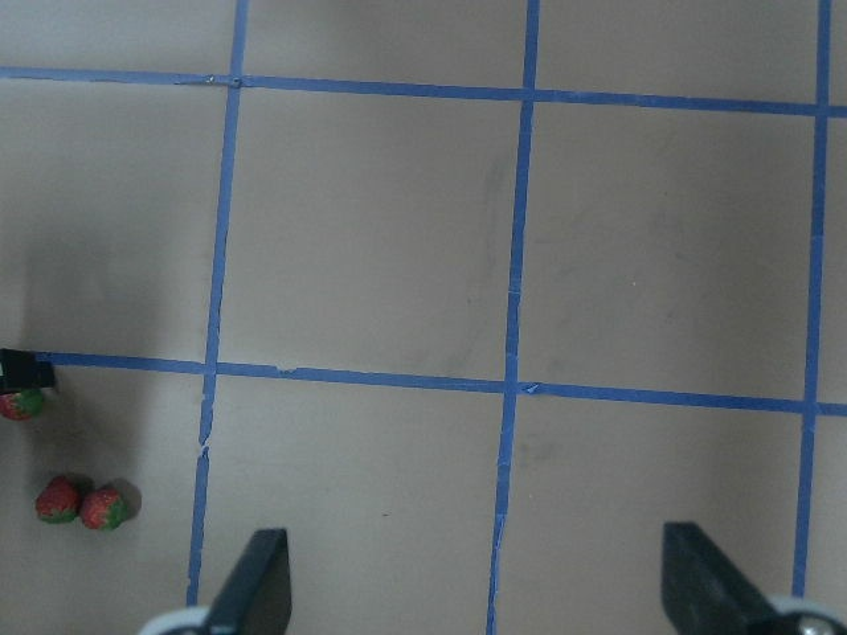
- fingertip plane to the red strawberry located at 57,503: 11.9 inches
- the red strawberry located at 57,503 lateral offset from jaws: left by 11.9 inches
